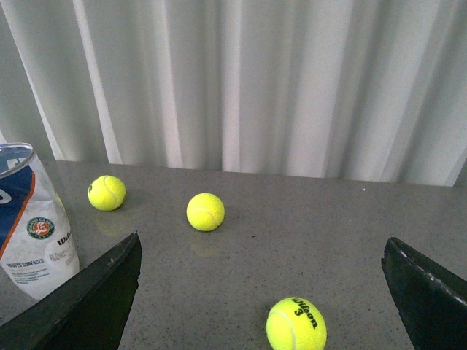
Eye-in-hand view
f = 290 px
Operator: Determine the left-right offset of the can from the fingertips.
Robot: Looks like 235 millimetres left.
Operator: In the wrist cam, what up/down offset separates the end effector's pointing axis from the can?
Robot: The can is 180 millimetres down.
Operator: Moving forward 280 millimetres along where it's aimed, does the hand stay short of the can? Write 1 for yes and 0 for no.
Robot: 0
